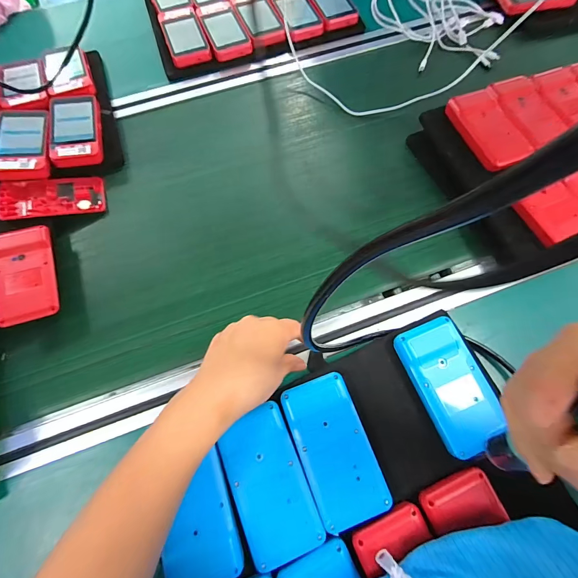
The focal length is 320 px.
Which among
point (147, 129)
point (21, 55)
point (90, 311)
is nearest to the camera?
point (90, 311)

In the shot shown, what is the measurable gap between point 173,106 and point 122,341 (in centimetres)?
38.7

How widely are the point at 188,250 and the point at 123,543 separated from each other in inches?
13.05

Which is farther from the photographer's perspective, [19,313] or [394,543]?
[19,313]

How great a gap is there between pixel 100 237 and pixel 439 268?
45.7 cm

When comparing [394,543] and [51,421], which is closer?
[394,543]

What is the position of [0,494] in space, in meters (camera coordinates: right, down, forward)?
(-0.295, 0.210, 0.330)

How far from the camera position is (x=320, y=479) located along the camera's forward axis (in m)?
0.28

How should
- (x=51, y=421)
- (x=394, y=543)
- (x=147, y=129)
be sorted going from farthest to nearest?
(x=147, y=129), (x=51, y=421), (x=394, y=543)

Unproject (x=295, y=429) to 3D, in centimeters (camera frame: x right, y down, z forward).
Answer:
(0.6, 12.9, 29.4)

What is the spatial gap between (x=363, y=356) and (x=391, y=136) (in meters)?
0.34

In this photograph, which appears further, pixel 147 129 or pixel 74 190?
pixel 147 129

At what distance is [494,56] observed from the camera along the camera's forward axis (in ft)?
1.76

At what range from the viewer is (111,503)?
0.652ft

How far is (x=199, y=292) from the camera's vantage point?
1.396 feet

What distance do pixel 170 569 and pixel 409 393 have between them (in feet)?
0.83

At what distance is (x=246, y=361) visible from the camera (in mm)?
254

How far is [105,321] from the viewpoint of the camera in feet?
1.31

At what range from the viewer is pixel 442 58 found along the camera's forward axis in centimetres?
54.6

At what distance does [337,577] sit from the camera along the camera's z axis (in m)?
0.26

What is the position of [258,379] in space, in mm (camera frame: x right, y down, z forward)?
(-25, 73, 261)

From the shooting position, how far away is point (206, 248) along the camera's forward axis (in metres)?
0.45

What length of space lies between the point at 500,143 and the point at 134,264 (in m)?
0.50
